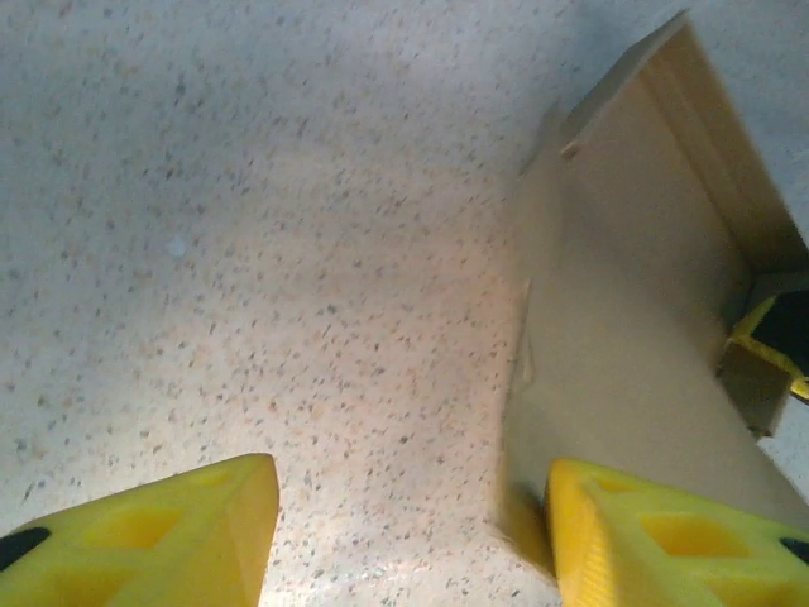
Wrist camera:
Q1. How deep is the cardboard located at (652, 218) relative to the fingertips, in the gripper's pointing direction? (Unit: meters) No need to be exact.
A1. The cardboard located at (652, 218) is 0.26 m ahead.

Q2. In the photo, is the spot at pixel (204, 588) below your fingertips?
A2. Yes.

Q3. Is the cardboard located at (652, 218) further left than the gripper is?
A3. No

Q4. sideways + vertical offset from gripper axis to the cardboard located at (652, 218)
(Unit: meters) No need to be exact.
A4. Go 0.16 m right and 0.03 m down.

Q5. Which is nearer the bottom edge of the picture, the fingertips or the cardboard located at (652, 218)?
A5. The fingertips are nearer the bottom of the picture than the cardboard located at (652, 218).

